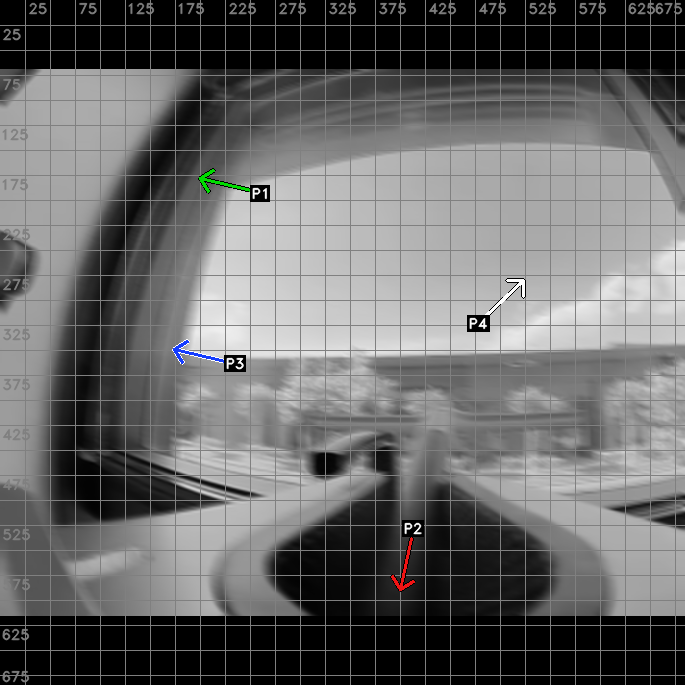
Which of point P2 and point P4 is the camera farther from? point P4
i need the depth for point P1 about 0.490m
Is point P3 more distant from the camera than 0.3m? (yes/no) yes
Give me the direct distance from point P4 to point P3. about 0.539m
